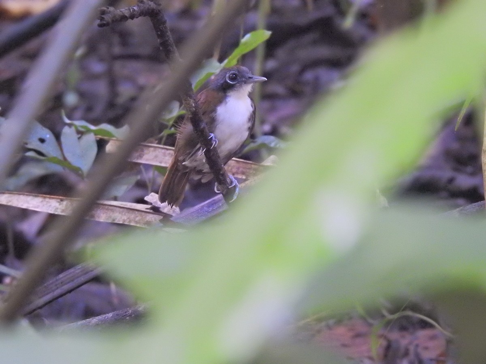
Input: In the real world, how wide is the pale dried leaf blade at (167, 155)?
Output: It's about 14 mm across.
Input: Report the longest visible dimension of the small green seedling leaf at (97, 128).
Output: I'd put the small green seedling leaf at (97, 128) at 49 mm.
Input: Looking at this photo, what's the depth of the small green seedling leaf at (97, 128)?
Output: 710 mm.
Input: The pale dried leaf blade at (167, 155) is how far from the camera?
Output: I'd say 731 mm.
